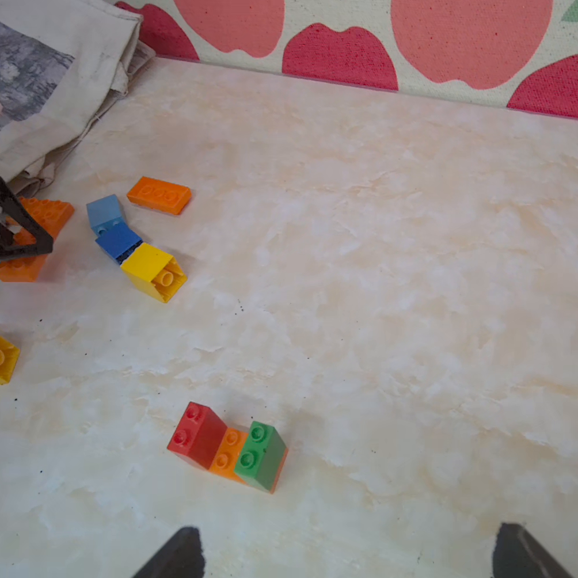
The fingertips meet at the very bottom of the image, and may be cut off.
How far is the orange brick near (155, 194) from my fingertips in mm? About 448 mm from the orange brick near (155, 194).
